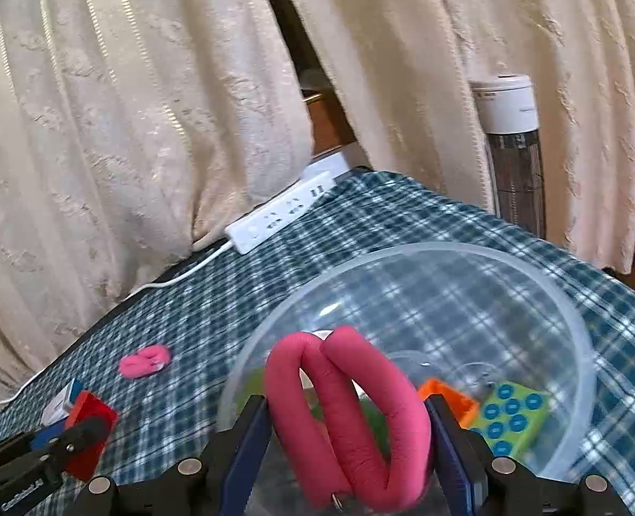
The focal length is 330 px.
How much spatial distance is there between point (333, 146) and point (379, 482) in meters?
0.589

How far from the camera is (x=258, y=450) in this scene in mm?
92

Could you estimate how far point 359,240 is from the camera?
14.70 inches

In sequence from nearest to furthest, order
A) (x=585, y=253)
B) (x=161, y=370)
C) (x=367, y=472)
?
(x=367, y=472) → (x=161, y=370) → (x=585, y=253)

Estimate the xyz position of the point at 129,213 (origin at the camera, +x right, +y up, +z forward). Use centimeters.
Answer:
(-29.4, 8.1, 45.7)

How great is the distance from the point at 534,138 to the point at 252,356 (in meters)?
0.581

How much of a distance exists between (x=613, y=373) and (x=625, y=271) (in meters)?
1.233

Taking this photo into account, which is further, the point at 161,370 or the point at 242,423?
the point at 161,370

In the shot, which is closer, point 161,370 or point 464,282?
point 464,282

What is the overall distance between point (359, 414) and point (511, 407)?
3.33 inches

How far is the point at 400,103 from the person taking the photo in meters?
0.517

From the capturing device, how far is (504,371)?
0.166 meters

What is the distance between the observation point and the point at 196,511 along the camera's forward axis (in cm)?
5.7

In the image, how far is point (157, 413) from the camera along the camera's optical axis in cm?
26.6

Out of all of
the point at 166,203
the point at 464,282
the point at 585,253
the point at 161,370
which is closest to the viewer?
the point at 464,282

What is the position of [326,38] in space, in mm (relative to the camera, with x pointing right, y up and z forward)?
(5, 378, 477)

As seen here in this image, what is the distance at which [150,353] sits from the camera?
0.337m

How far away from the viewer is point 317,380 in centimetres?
11.9

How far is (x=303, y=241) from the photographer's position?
0.433 meters

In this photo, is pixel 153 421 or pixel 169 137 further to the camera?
pixel 169 137

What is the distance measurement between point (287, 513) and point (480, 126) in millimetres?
582

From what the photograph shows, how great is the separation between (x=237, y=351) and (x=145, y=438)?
0.126 m

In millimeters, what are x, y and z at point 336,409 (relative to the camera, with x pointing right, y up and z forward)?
(6, -53, 107)
